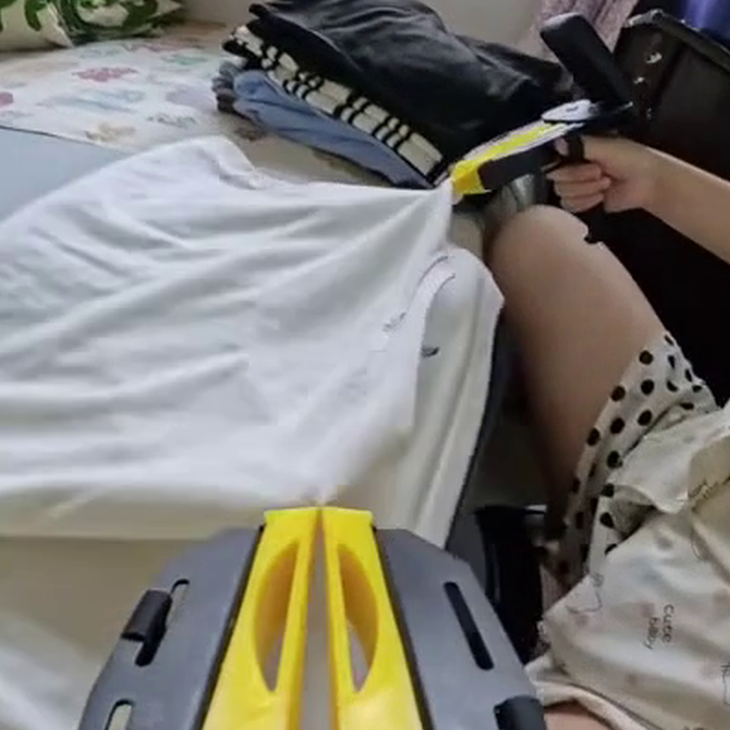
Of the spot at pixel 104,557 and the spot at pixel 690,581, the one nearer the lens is the spot at pixel 104,557.
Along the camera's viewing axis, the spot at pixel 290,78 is 0.777 m out.
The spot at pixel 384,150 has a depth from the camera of 0.761 m.
